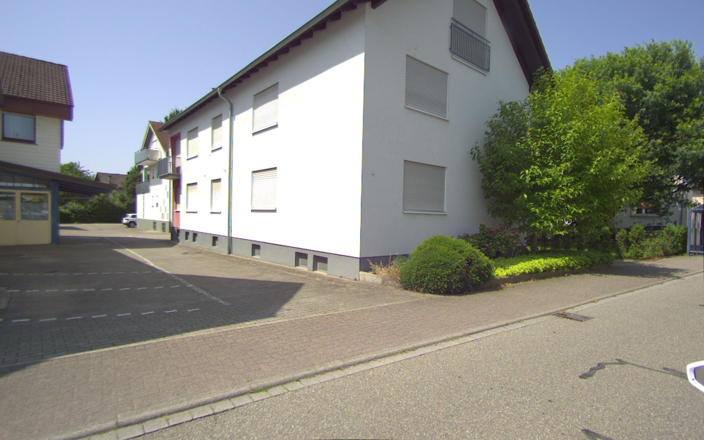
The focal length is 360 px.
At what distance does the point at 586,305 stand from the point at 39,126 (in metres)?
21.9

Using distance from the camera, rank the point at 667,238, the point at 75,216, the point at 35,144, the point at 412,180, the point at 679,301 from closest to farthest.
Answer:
1. the point at 679,301
2. the point at 412,180
3. the point at 35,144
4. the point at 667,238
5. the point at 75,216

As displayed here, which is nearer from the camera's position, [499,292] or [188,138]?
[499,292]

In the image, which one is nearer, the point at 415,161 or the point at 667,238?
the point at 415,161

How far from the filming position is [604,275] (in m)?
9.86

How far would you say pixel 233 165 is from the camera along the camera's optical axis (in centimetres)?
1455

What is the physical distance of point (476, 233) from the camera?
11.0 metres

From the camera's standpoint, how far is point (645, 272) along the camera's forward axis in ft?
34.6

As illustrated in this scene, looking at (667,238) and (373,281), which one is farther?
(667,238)

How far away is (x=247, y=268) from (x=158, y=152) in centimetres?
2992

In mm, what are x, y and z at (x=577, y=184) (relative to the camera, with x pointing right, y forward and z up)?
(6313, 10222, 1045)

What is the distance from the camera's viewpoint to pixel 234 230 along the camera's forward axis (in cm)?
1456

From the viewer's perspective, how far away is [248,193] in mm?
13574

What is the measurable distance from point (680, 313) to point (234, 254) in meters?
13.3

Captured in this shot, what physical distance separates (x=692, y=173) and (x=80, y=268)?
88.5 ft

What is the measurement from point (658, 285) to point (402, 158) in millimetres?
6928

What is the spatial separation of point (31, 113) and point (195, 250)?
919 centimetres

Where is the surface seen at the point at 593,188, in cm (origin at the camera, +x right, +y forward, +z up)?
(694, 1048, 95)

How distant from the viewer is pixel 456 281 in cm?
722

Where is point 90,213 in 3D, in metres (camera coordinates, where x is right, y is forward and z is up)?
(-39.35, 53.67, 1.35)

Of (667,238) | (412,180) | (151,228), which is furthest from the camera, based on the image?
(151,228)

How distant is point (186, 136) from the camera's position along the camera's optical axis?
19833mm

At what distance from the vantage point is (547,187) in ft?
34.9
